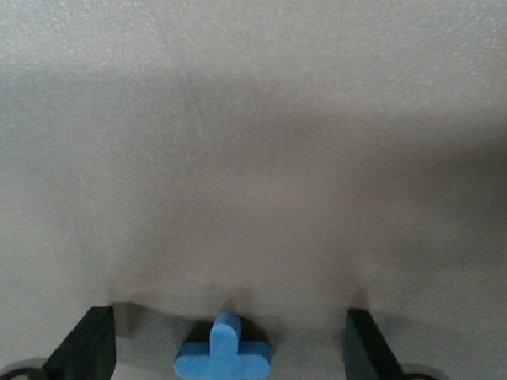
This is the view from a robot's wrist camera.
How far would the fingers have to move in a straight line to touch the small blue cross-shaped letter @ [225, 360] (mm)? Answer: 21
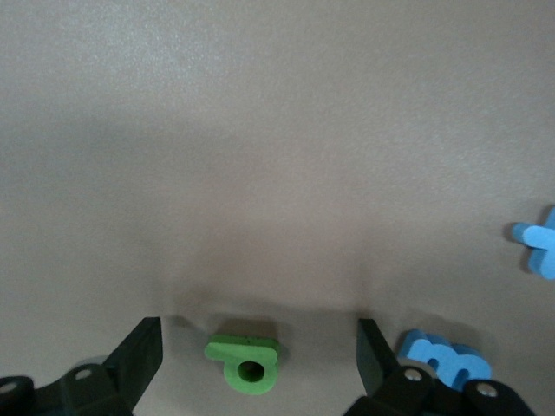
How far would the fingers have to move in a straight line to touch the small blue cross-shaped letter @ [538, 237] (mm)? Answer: 128
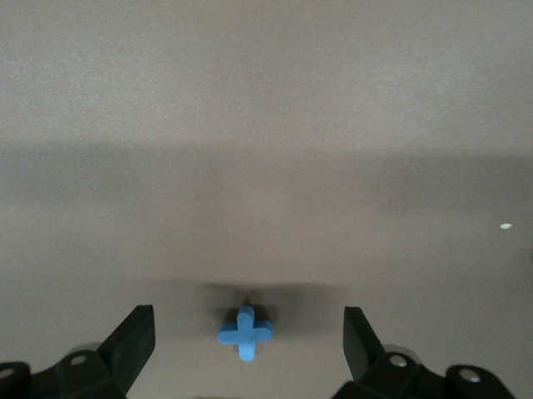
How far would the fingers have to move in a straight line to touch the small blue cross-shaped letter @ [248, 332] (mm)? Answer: 13
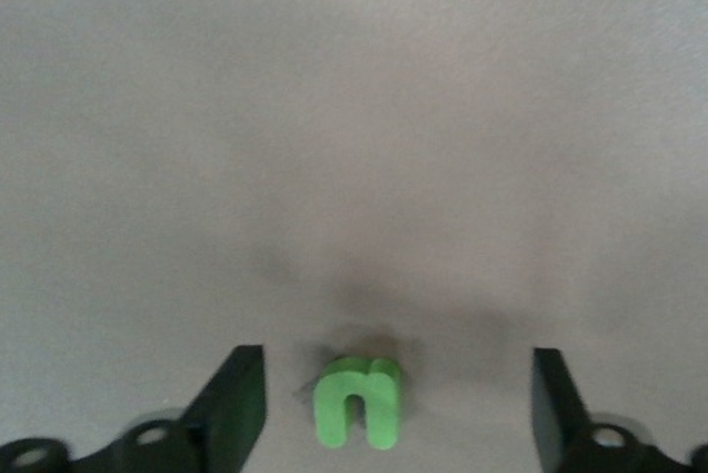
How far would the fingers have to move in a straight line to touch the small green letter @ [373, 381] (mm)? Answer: 9
